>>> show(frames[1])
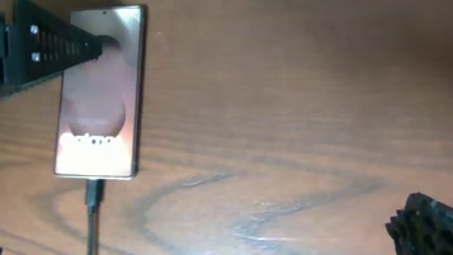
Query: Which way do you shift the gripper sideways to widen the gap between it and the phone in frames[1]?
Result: right
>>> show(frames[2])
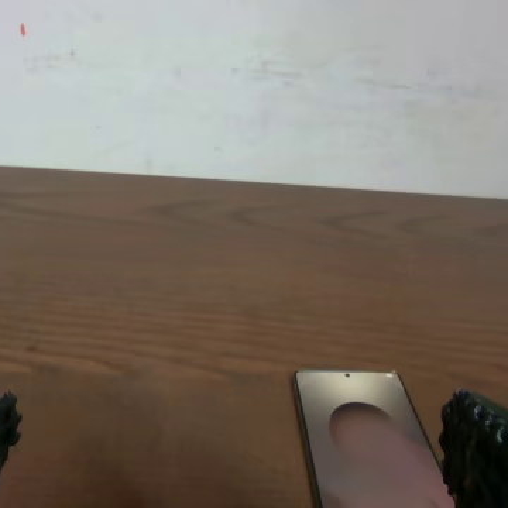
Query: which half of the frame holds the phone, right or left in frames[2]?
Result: right
